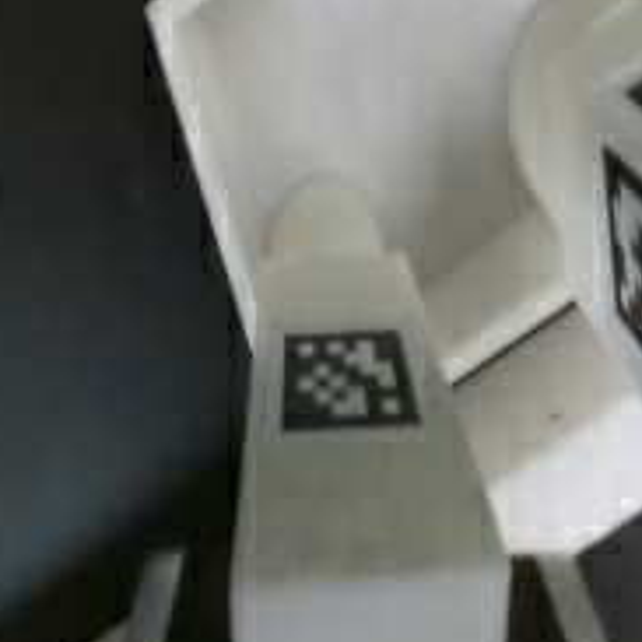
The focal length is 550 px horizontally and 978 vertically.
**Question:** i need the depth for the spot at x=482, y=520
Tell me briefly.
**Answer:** Roughly 66 mm from the viewpoint.

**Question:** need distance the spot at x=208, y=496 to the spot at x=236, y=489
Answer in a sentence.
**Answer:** I get 8 mm.

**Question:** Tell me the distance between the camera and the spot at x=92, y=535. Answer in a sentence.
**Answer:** It's about 167 mm away.

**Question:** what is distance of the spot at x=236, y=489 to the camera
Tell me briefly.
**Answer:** 167 mm.

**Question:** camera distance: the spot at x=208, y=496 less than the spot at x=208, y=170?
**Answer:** No.

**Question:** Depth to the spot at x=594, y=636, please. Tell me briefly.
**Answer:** Around 75 mm.

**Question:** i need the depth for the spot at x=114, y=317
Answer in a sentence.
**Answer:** I'd say 151 mm.

